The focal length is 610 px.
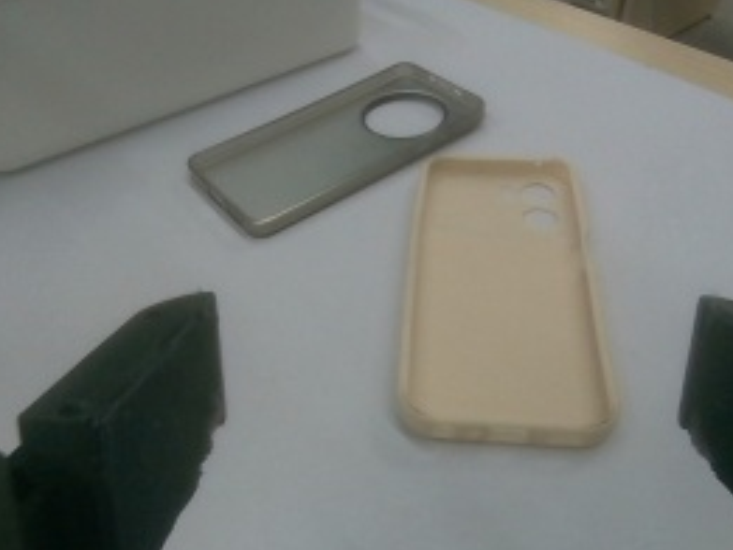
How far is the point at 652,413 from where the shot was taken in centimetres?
22.1

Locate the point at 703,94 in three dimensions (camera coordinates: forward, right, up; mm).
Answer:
(382, 217, 117)

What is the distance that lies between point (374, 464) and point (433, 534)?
0.106 feet

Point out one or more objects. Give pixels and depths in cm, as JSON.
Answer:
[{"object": "grey translucent phone case", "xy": [341, 152], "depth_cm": 35.4}, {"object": "long white bin", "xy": [113, 32], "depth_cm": 34.2}, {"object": "beige phone case", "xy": [506, 296], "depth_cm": 26.8}]

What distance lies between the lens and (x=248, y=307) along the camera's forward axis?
274 mm

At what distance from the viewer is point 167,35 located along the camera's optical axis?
1.182 feet

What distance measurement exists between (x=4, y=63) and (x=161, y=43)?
0.267 ft

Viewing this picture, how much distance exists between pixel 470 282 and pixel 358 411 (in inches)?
3.24

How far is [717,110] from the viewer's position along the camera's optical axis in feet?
1.202

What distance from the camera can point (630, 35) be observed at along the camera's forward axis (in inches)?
19.47

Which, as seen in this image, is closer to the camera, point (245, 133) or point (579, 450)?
point (579, 450)

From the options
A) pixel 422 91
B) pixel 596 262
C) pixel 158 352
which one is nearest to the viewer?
pixel 158 352

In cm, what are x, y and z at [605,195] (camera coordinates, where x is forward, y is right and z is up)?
(31.4, 12.5, 4.2)

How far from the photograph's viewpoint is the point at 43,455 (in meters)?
0.064

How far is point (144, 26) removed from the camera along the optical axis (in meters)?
0.350

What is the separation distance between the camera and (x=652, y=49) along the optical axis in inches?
18.72

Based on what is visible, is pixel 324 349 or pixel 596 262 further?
pixel 596 262

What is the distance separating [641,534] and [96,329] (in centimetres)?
22.9
